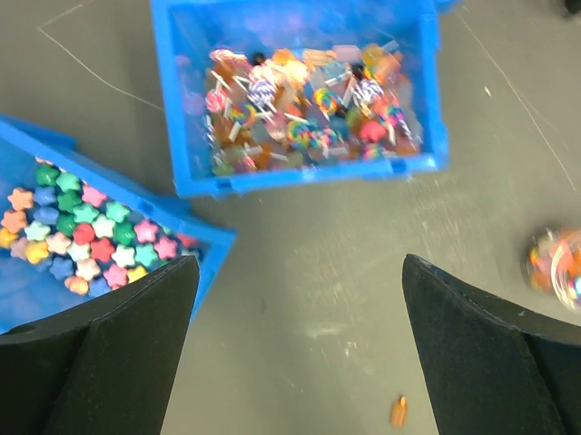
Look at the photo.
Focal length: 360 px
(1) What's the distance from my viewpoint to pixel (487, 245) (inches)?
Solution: 15.5
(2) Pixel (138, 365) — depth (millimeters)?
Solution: 98
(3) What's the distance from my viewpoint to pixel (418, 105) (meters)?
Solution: 0.340
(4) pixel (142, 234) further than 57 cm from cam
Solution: Nope
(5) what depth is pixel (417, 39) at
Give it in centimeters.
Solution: 32.9
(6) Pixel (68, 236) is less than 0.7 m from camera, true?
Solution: Yep
